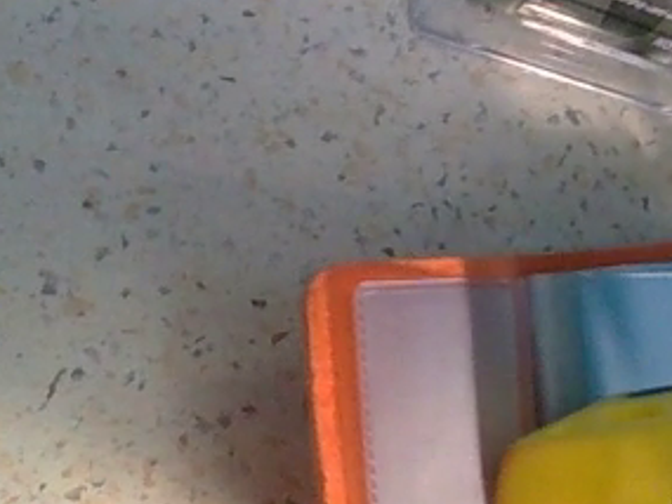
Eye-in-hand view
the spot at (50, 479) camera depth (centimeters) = 15
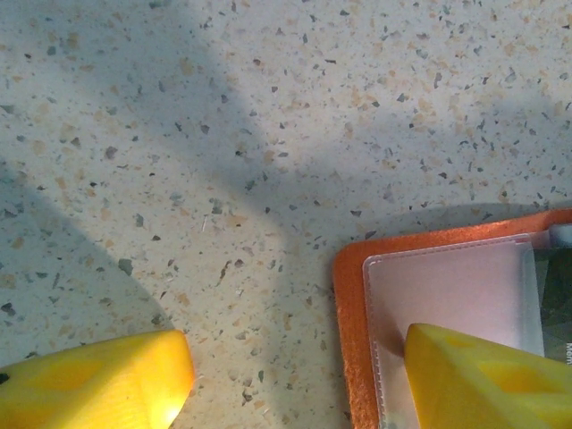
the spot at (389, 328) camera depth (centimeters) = 10
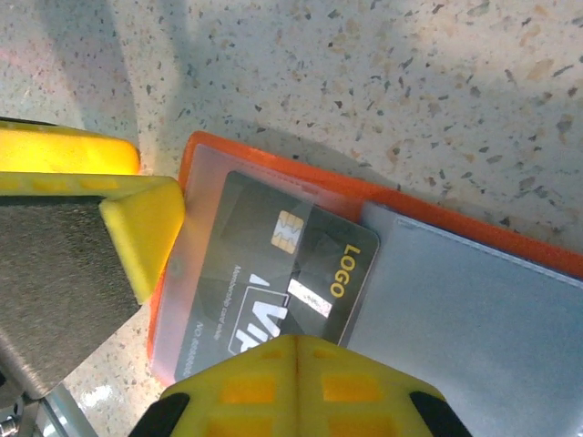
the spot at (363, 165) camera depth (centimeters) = 10
